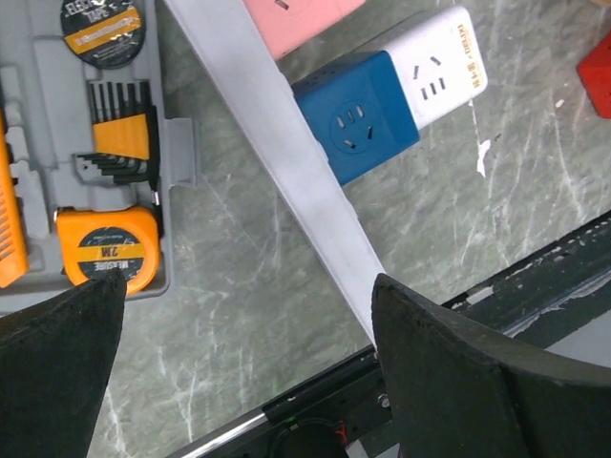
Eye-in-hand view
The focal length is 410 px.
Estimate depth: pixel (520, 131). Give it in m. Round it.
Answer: About 0.37 m from the camera.
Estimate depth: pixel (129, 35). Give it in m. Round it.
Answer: About 0.22 m from the camera.
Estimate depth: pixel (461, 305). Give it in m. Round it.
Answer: About 0.41 m from the camera.
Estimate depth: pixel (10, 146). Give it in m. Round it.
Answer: About 0.22 m from the camera.
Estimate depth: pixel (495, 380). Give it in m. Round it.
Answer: About 0.07 m from the camera.
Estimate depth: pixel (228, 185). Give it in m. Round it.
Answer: About 0.29 m from the camera.
